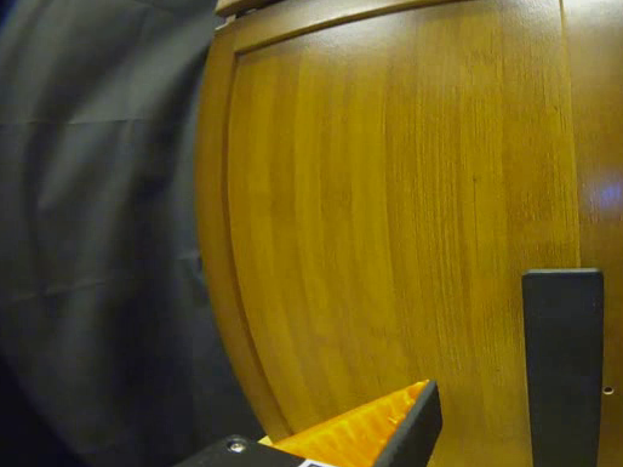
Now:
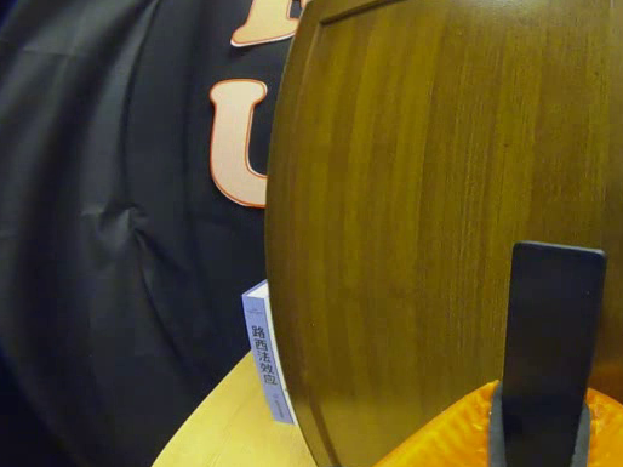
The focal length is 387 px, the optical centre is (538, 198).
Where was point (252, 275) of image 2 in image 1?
hidden
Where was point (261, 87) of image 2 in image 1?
hidden
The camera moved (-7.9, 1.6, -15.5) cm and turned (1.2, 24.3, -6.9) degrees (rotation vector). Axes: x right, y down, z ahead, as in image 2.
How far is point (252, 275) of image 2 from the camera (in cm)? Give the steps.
In image 1: hidden, so can't triangulate
Depth by eye ≈ 71.1 cm
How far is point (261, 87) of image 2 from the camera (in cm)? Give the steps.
In image 1: hidden, so can't triangulate
Depth by eye ≈ 67.9 cm
